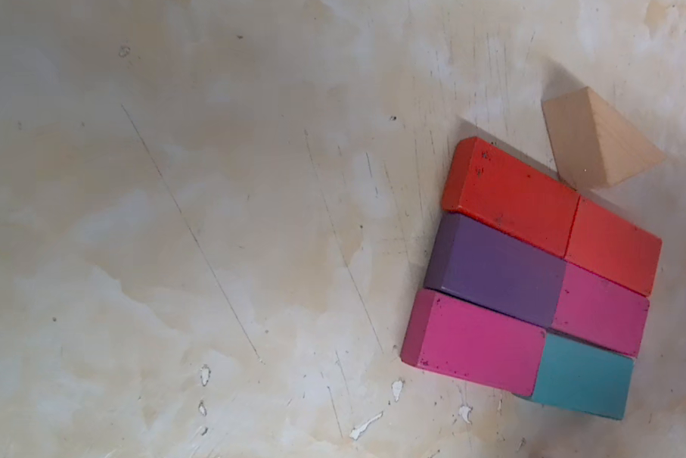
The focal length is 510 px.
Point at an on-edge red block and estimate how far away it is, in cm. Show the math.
Location: (498, 191)
Edges: (499, 229), (526, 163)
Span in pixels = sqrt((526 - 499)^2 + (229 - 163)^2) = 71 px
Actual span: about 2.9 cm
Distance from the camera = focal length * actual span / span in pixels = 510 * 2.9 / 71 = 20.8 cm
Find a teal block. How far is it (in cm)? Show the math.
Location: (583, 380)
Edges: (575, 410), (592, 346)
Span in pixels = sqrt((592 - 575)^2 + (410 - 346)^2) = 66 px
Actual span: about 2.9 cm
Distance from the camera = focal length * actual span / span in pixels = 510 * 2.9 / 66 = 22.4 cm
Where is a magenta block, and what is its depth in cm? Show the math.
Location: (467, 342)
Edges: (464, 379), (484, 308)
Span in pixels = sqrt((484 - 464)^2 + (379 - 308)^2) = 74 px
Actual span: about 2.8 cm
Distance from the camera = focal length * actual span / span in pixels = 510 * 2.8 / 74 = 19.3 cm
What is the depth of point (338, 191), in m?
0.192
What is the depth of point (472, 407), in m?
0.225
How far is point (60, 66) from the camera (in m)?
0.151
